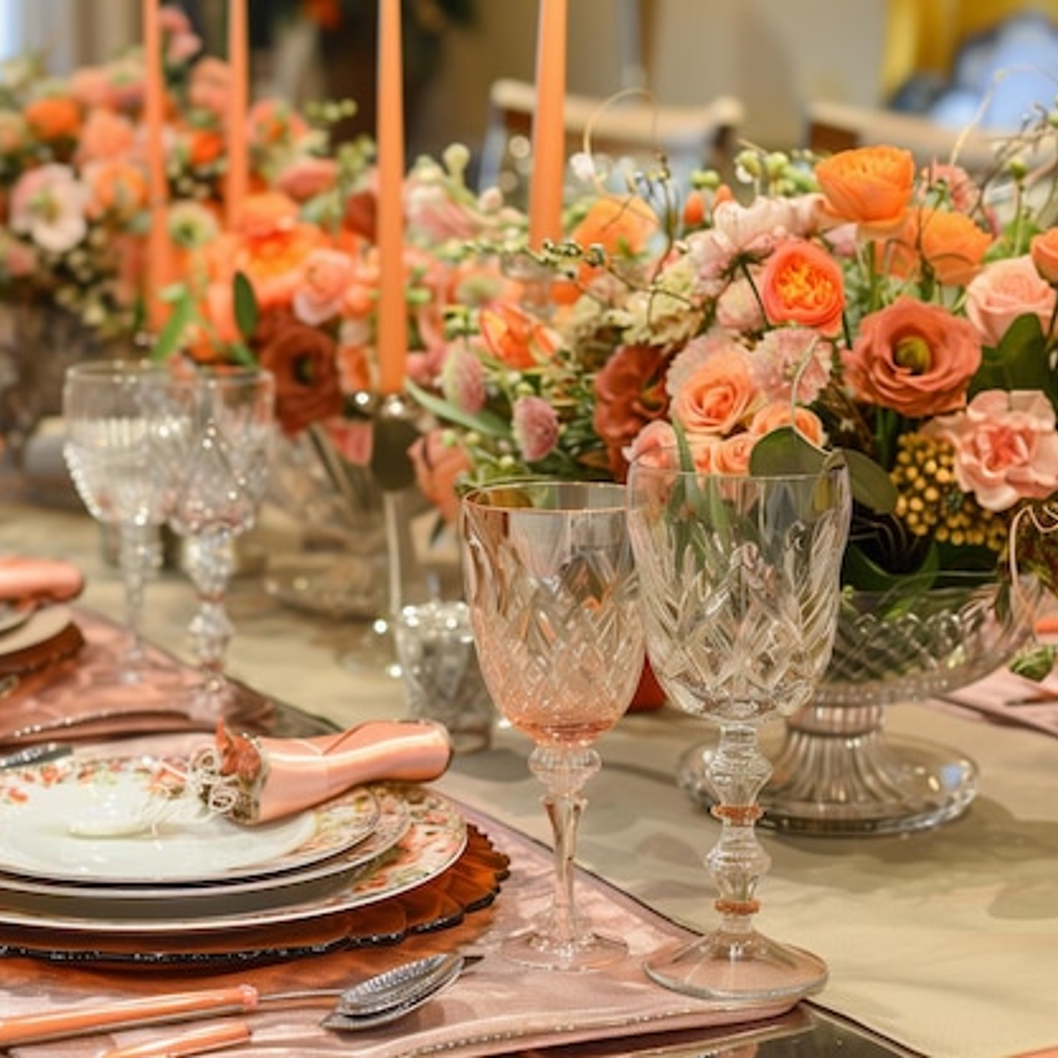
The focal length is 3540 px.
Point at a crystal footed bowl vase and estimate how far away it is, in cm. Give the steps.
Position in the image: (858, 696)
Endpoints: (777, 828), (1021, 579)
Size in the image = √((1021 − 777)² + (828 − 579)²) = 349 px
Physical size ≈ 17.3 cm
Depth = focal length × physical size ÷ size in the image = 3540 × 17.3 ÷ 349 = 175.5 cm
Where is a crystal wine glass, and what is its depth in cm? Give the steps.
Position in the image: (739, 673)
Endpoints: (739, 475), (739, 998)
Size in the image = 998 − 475 = 523 px
Physical size ≈ 22.0 cm
Depth = focal length × physical size ÷ size in the image = 3540 × 22.0 ÷ 523 = 148.9 cm
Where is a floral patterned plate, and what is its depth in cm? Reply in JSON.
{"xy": [366, 889], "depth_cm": 153.3}
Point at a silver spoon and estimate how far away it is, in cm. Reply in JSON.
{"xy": [242, 998], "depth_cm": 145.1}
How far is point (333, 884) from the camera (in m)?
1.54
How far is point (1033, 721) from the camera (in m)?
1.96
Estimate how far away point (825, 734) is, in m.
1.79
